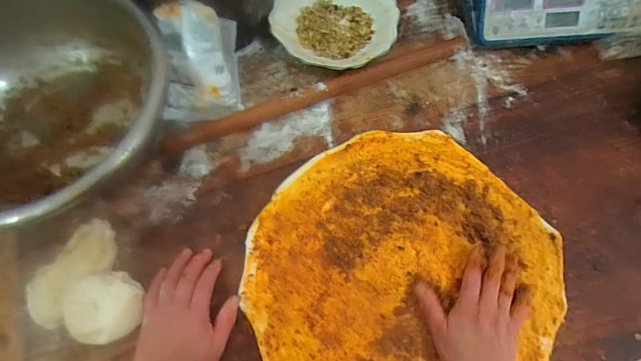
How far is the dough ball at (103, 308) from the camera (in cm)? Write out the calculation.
Edge pixels: (62, 308), (142, 308)
True size ≈ 9.3 cm
Size in the image = 142 - 62 = 80 px
Focal length ≈ 350 px
Distance from the camera = focal length × true size / size in the image = 350 × 9.3 / 80 = 40.7 cm
